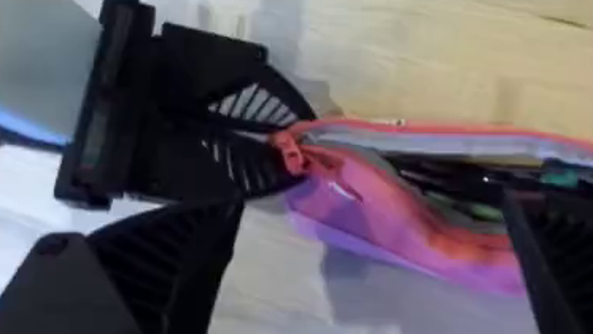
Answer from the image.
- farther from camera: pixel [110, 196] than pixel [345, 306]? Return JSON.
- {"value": false}
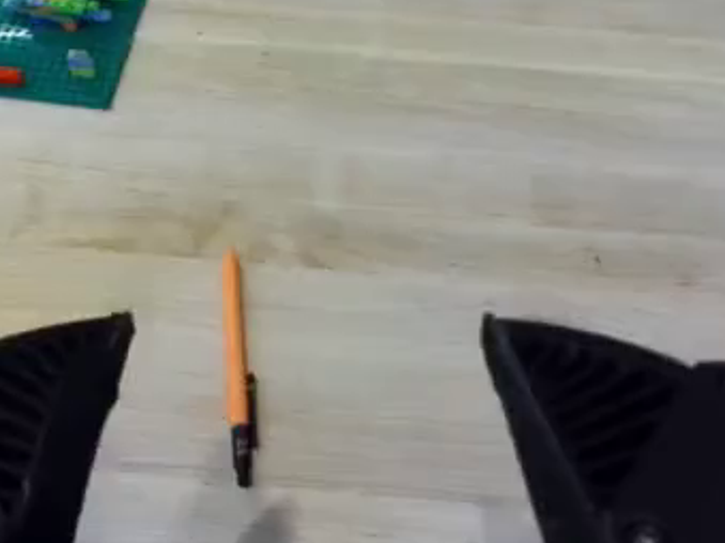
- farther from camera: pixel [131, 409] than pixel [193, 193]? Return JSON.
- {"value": false}
